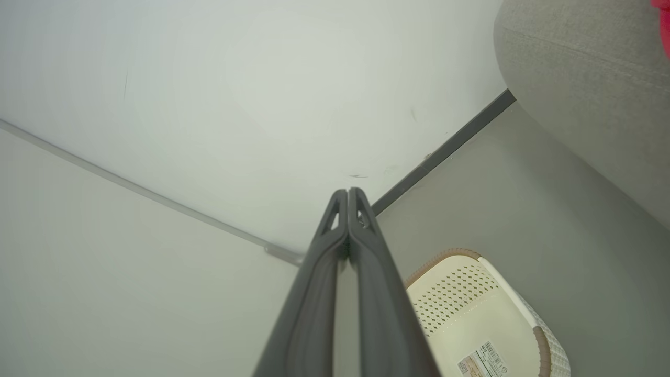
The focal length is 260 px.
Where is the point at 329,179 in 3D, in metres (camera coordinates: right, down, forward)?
(-0.020, -0.105, 0.890)

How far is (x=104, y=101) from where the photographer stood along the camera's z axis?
0.69 m

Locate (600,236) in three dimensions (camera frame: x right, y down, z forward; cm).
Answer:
(46.5, 4.7, 43.4)

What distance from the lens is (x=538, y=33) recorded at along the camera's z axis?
0.27m

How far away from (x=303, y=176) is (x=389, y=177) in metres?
0.30

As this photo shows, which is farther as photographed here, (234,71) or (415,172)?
(415,172)

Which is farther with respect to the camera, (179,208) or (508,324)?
(179,208)

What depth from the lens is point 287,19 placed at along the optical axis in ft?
1.90

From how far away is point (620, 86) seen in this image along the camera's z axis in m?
0.20

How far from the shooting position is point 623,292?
378 mm

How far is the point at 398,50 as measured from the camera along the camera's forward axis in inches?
24.93

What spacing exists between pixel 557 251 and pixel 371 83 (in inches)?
22.29

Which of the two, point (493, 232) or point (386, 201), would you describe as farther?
point (386, 201)

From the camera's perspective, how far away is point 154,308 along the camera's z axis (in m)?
0.76

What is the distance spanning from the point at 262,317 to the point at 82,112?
2.818 ft

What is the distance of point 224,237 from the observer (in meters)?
1.05

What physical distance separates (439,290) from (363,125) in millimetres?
497

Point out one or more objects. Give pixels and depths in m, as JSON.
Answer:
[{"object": "seat", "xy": [585, 94], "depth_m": 0.235}, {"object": "basket", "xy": [471, 309], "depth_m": 0.532}]
